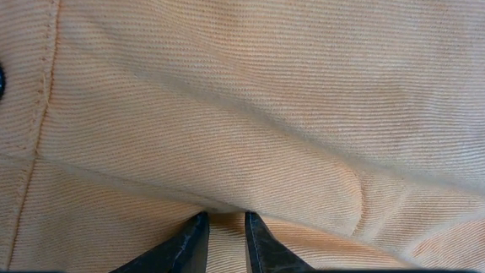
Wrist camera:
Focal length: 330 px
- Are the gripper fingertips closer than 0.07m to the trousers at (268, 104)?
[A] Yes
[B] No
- [A] Yes
